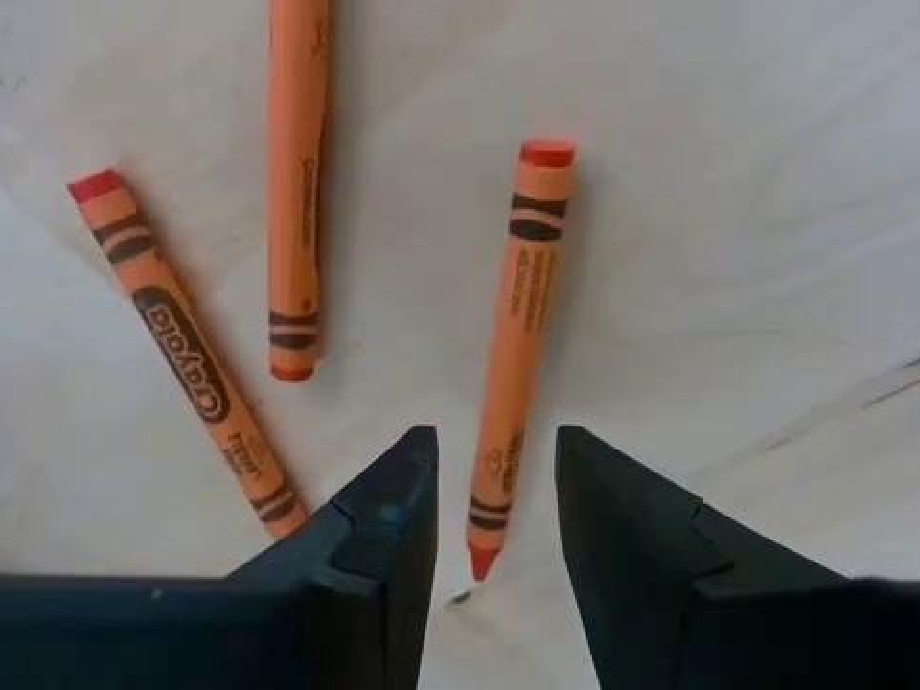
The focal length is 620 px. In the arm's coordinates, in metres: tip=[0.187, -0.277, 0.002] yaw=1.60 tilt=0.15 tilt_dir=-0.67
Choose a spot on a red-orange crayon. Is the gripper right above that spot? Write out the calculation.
Red-orange crayon: at (547, 156)
Spot straight below the gripper: (504, 432)
Gap right in the picture ≈ 0.004 m
Gap up in the picture ≈ 0.050 m
Picture right, in the arm's axes = (cos(yaw), sin(yaw)) = (cos(1.60), sin(1.60)) = (-0.029, 1.000)
Picture up, in the arm's axes = (-sin(yaw), cos(yaw)) = (-1.000, -0.029)
Move = gap right * picture right + gap up * picture up = 0.004 * (-0.029, 1.000) + 0.050 * (-1.000, -0.029) = (-0.050, 0.003) m
Goal = tip + move = (0.187, -0.277) + (-0.050, 0.003) = (0.137, -0.274) m
Length of the move = sqrt((-0.050)^2 + 0.003^2) = 0.050 m
Lined up (within 0.02 m)? 0.050 >= 0.02, so no
